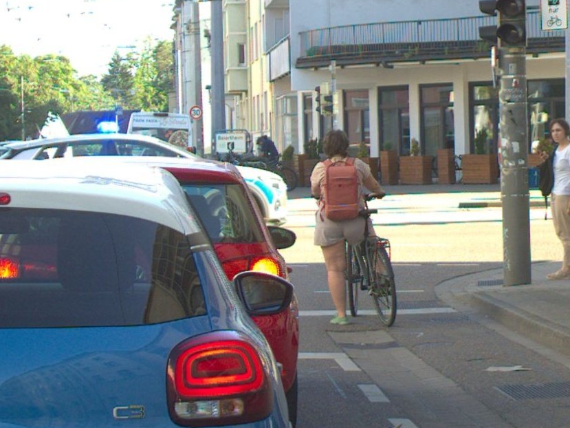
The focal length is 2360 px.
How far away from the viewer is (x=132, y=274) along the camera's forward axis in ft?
19.1

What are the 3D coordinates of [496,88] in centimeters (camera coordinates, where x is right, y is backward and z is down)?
(632, -7057, -374)

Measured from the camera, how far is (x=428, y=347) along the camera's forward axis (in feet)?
60.2

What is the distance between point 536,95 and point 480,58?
2.94 metres

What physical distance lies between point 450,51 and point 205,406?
61688mm

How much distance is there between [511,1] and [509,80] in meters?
4.96

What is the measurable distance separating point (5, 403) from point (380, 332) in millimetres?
14366

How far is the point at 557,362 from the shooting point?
16518 millimetres

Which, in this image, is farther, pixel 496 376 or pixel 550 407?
pixel 496 376

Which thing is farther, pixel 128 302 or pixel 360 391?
pixel 360 391

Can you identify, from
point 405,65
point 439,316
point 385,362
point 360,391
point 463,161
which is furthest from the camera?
point 405,65

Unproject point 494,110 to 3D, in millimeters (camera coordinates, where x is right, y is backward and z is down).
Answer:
(6289, -70487, -3068)

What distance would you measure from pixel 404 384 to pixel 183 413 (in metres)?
9.95

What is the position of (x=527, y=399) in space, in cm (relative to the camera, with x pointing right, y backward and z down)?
(148, -1440, 112)

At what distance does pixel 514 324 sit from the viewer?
65.8 ft

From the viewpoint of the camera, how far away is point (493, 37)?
243 ft

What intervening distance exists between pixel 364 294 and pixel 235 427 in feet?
48.2

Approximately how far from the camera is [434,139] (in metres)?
67.9

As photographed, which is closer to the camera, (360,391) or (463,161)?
(360,391)

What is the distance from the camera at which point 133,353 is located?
5.71 m

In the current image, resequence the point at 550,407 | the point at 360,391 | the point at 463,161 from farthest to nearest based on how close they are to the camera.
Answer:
the point at 463,161 → the point at 360,391 → the point at 550,407

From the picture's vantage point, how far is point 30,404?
562 centimetres

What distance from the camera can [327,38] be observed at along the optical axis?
73976 millimetres
